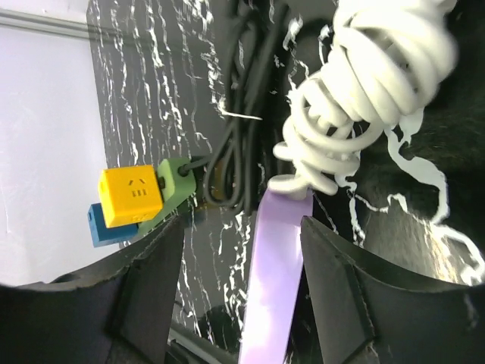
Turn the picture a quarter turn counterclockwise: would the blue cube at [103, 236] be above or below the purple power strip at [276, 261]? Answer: below
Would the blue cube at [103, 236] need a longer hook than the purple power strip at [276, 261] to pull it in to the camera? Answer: yes
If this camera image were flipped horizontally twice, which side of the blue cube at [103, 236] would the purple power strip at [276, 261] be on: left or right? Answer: right
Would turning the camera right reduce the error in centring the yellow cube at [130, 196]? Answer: no
